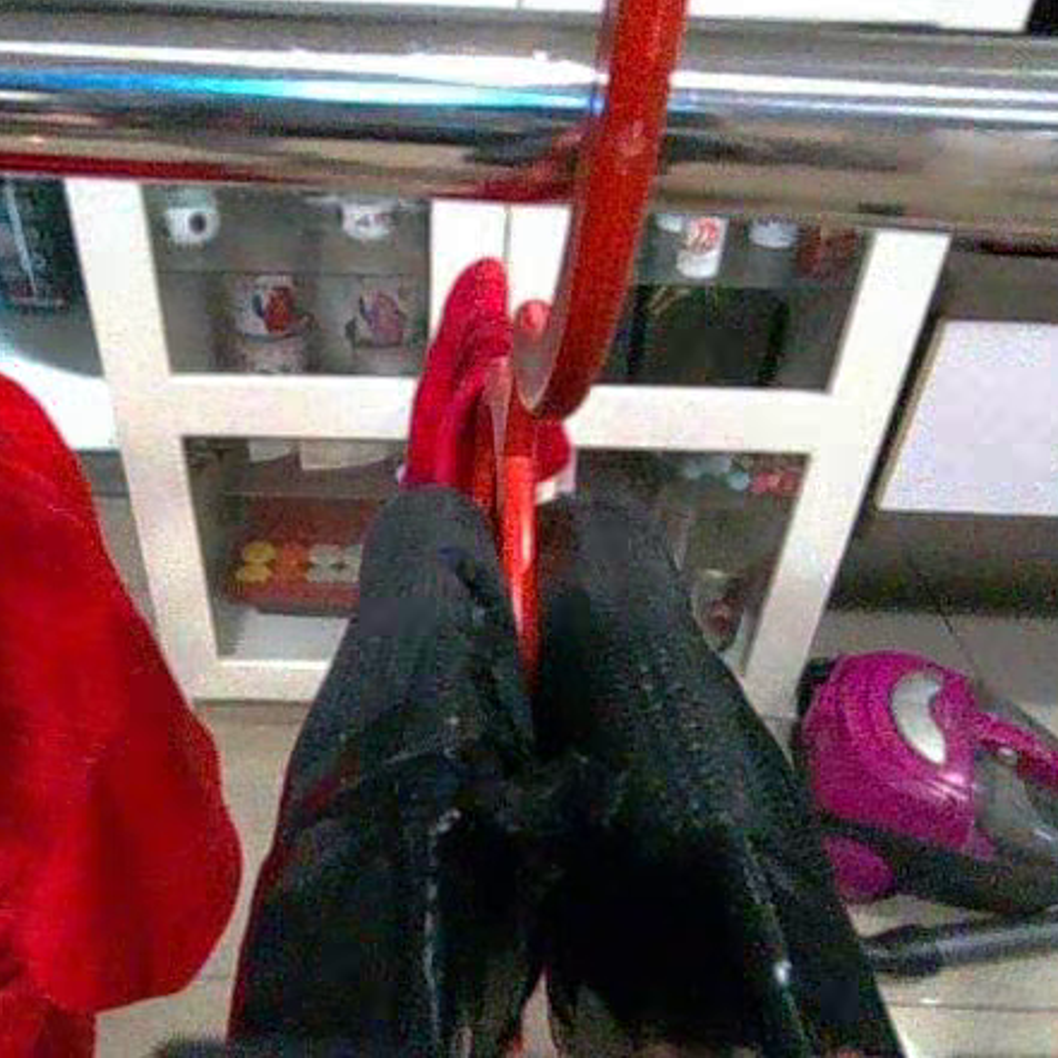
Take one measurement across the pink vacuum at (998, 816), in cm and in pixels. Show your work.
Actual size ≈ 23.1 cm
Edges: (986, 690), (1012, 953)
Size in pixels = √((1012 - 986)² + (953 - 690)²) = 264 px
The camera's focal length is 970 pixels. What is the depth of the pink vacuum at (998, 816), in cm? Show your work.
Depth = focal length · actual size / size in pixels = 970 · 23.1 / 264 = 84.9 cm
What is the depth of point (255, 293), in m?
0.884
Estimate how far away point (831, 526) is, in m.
0.878
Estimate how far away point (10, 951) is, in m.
0.403
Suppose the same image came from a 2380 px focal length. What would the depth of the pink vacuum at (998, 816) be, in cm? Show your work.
Depth = focal length · actual size / size in pixels = 2380 · 23.1 / 264 = 208.2 cm
